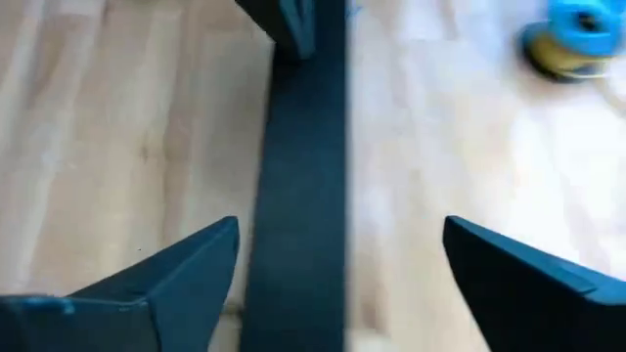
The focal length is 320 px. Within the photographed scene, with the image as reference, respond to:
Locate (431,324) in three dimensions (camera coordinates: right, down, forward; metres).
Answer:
(0.075, 0.094, 0.201)

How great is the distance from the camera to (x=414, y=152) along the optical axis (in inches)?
9.51

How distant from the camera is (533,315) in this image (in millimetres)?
69

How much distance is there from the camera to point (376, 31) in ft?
0.917

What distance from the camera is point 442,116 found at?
255 mm

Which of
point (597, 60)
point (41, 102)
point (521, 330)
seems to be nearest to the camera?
point (521, 330)

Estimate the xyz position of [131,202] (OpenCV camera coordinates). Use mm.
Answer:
(-122, 17, 210)

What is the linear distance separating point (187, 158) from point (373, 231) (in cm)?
14.0

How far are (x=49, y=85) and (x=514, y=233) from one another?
359 mm

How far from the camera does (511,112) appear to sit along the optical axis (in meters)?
0.262

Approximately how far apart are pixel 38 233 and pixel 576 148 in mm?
398

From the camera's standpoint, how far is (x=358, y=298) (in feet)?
0.662

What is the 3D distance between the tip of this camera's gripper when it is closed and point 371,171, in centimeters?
13.0

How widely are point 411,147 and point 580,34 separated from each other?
0.536ft

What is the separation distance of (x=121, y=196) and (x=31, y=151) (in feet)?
0.239

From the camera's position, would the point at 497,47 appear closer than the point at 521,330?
No

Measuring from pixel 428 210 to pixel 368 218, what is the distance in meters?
0.045

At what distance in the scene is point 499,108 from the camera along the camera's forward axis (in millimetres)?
263

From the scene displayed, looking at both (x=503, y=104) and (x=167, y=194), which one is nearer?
(x=167, y=194)

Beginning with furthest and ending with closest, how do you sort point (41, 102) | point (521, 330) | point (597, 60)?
1. point (597, 60)
2. point (41, 102)
3. point (521, 330)

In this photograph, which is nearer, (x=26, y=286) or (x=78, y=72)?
(x=26, y=286)

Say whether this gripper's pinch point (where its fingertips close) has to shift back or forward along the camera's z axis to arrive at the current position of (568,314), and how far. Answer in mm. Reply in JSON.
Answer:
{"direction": "back", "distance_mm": 49}

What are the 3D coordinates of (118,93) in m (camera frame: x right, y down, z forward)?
(-0.147, -0.063, 0.237)

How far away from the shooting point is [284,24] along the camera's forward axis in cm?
19.0

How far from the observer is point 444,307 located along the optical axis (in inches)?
8.06

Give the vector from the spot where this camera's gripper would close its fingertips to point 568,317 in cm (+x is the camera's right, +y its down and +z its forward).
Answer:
(3.9, 0.9, -4.9)

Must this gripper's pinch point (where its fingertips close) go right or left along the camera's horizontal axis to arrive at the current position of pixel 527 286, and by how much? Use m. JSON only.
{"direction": "right", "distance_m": 0.037}
